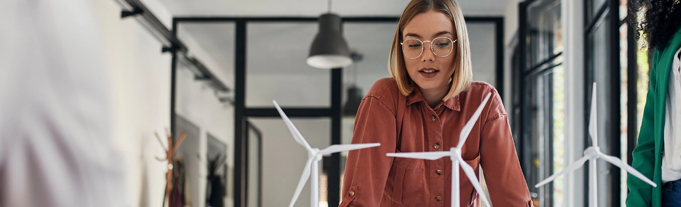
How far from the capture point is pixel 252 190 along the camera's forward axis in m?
5.77

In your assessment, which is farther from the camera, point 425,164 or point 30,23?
point 425,164

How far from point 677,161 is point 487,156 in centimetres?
43

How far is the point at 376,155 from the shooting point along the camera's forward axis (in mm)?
1235

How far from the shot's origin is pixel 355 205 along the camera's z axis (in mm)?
1189

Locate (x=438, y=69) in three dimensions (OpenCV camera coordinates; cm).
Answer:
(24, -8, 125)

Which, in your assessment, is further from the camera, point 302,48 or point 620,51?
point 302,48

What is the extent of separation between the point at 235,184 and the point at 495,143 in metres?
4.82

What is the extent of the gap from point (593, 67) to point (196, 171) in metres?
4.07

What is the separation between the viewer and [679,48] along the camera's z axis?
124 cm

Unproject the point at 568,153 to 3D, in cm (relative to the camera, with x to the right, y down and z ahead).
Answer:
(153, 34, 347)

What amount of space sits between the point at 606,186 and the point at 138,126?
3.71m

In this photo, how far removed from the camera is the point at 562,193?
372cm

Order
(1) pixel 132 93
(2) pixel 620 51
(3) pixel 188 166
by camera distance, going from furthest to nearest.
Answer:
(3) pixel 188 166 > (1) pixel 132 93 > (2) pixel 620 51

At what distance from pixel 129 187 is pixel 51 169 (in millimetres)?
3975

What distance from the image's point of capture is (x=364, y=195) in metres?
1.19

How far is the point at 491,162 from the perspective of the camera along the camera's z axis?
4.16 feet

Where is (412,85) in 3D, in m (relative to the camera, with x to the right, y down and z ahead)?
(0.19, -0.05, 1.35)

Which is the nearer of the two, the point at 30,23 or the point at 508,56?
the point at 30,23

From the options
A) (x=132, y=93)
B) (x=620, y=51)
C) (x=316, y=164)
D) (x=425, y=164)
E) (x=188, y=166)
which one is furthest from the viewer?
(x=188, y=166)

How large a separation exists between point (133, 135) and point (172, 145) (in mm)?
1152

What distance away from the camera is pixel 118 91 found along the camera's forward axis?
4.09 metres

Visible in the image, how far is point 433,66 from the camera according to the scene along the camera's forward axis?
125cm
